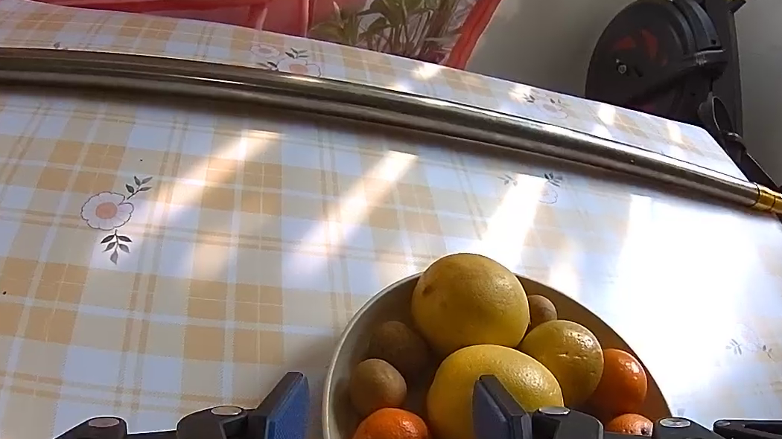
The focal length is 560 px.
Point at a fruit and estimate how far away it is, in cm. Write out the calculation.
Position in the image: (466, 300)
Opposite edges: (411, 309), (525, 295)
Size in pixels = √((525 − 411)² + (309 − 295)²) = 115 px
Actual size ≈ 5.7 cm
Distance from the camera = focal length × actual size ÷ size in pixels = 560 × 5.7 ÷ 115 = 27.8 cm
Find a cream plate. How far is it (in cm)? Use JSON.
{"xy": [338, 424], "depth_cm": 22.8}
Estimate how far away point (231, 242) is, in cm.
30.4
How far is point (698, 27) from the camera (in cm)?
110.7
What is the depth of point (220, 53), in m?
0.441
